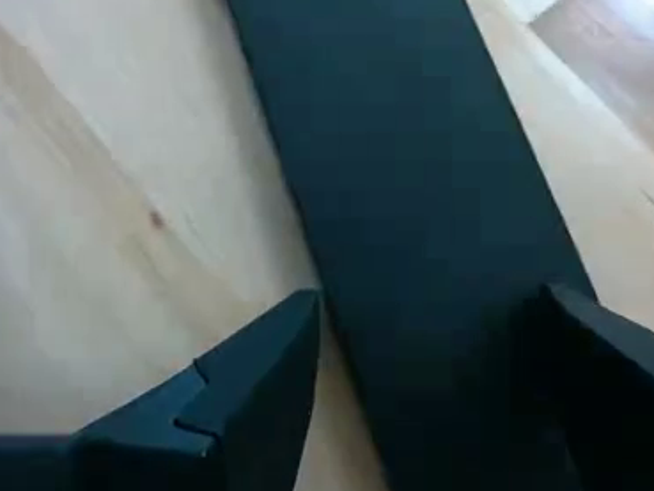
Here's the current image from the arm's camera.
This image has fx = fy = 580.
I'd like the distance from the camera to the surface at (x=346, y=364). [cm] approx. 10.4 centimeters
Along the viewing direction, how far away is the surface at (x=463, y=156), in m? approx. 0.109 meters
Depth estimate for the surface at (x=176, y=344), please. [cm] approx. 10.3 centimeters
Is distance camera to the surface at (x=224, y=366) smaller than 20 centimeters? yes
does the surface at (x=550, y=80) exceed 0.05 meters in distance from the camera yes
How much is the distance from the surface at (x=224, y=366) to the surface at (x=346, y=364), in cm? approx. 3.4 centimeters
